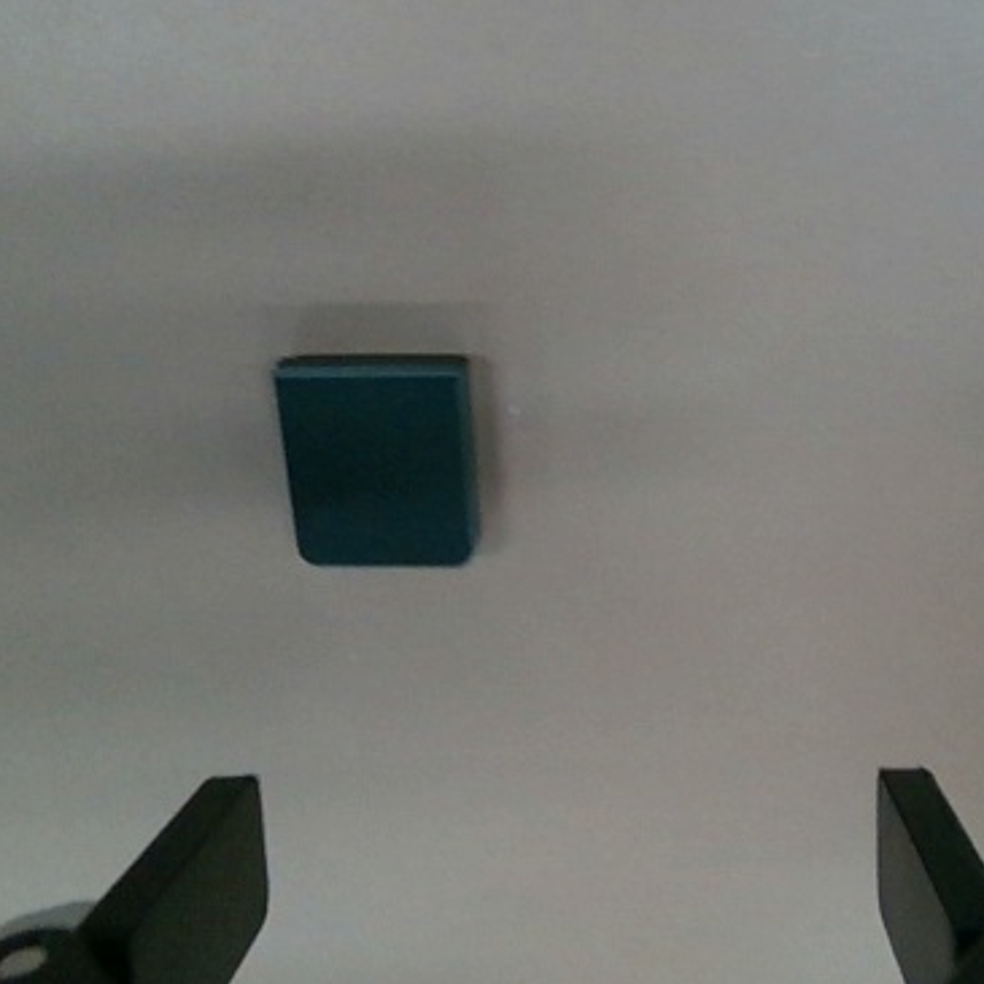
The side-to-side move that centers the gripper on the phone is 8 centimeters left.
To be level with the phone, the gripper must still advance 23 centimeters.
